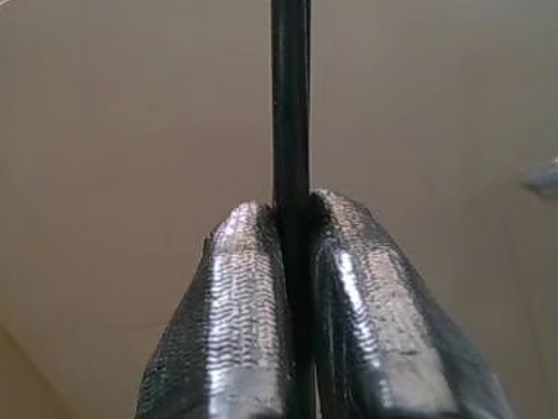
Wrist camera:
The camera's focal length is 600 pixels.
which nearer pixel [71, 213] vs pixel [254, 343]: pixel [254, 343]
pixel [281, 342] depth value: 6.3 cm
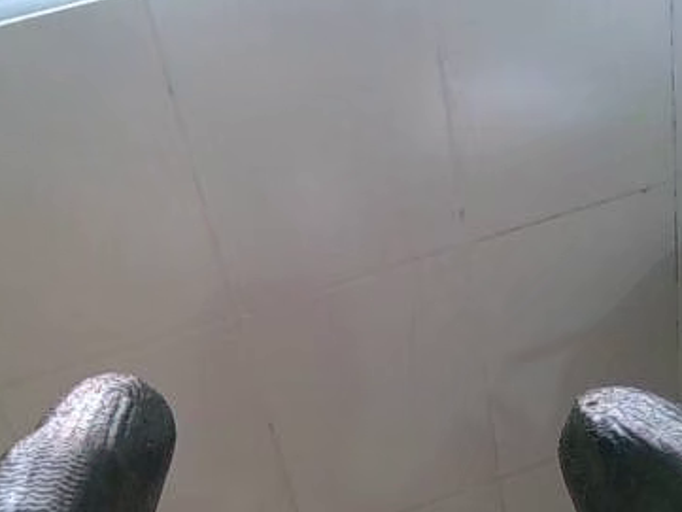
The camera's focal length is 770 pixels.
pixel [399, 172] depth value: 58.5 cm
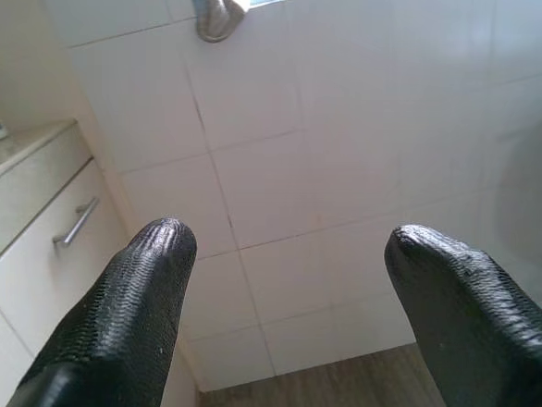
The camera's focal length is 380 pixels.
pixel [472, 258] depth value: 7.4 cm
